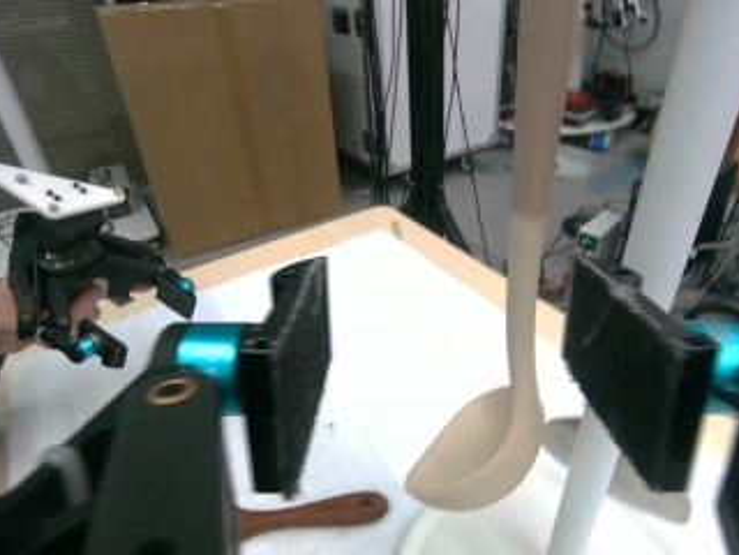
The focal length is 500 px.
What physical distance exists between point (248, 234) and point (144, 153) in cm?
50.8

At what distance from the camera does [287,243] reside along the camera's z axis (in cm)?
79.8

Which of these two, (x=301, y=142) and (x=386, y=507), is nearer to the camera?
(x=386, y=507)

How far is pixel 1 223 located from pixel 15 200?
165 millimetres

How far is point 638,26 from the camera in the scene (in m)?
2.882

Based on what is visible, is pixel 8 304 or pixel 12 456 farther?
pixel 12 456

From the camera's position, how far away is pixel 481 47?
2.376 metres

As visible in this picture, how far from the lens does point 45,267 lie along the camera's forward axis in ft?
1.304

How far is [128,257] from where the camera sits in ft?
1.462

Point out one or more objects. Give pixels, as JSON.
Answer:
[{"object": "ladle", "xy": [532, 232]}]

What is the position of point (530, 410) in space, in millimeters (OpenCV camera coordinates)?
(73, 60, 223)

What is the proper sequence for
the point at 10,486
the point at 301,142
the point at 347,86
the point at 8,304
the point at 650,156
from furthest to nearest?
1. the point at 347,86
2. the point at 301,142
3. the point at 10,486
4. the point at 8,304
5. the point at 650,156

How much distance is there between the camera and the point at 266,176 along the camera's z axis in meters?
2.078

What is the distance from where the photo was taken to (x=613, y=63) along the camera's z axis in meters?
3.087

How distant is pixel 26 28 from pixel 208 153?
974mm

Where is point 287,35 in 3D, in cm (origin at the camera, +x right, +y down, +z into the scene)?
(-29.8, -88.7, 185.6)

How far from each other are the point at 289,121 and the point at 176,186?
500 mm

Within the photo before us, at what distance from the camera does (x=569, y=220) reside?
2109 mm
